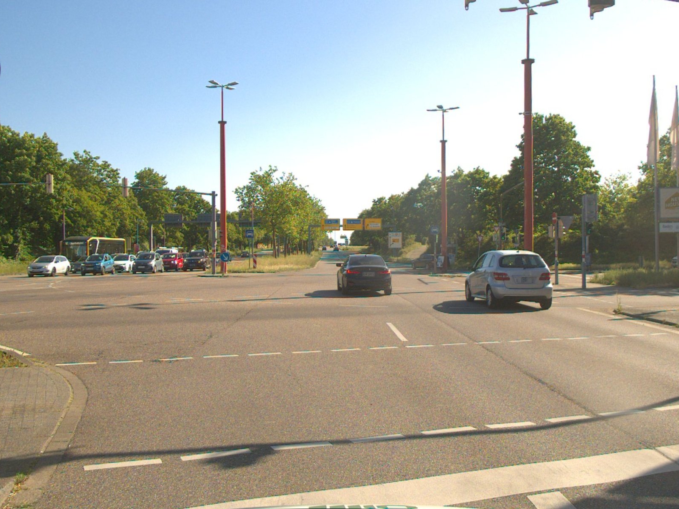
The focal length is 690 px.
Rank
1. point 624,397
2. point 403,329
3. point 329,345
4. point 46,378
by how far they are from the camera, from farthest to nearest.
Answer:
point 403,329, point 329,345, point 46,378, point 624,397

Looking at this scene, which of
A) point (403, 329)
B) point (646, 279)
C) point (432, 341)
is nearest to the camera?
point (432, 341)

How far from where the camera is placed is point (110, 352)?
10.9 metres

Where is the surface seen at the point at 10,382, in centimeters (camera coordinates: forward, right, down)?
(831, -402, 149)

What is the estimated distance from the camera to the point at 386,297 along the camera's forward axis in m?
23.9

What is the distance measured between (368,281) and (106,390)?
16688 millimetres

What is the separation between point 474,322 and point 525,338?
2.95m

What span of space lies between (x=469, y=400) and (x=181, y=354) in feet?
16.1

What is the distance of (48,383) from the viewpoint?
8289 mm

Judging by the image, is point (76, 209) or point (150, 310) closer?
point (150, 310)

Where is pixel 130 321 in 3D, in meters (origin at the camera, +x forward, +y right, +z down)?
(15.28, -4.68, 1.43)

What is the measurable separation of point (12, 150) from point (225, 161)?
26.9 meters

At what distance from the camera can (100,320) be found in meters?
15.6

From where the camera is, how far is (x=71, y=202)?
68.5 metres

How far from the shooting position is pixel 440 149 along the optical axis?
55179 mm

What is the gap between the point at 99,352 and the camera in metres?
10.9

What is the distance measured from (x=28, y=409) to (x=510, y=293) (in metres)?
14.3

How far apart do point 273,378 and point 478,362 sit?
3201mm

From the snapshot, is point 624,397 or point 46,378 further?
point 46,378

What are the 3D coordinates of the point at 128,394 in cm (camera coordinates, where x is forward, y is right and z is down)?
(763, -236, 149)

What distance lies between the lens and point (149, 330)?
1361 cm

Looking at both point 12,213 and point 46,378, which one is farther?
point 12,213

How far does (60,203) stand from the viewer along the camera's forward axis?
65121 mm
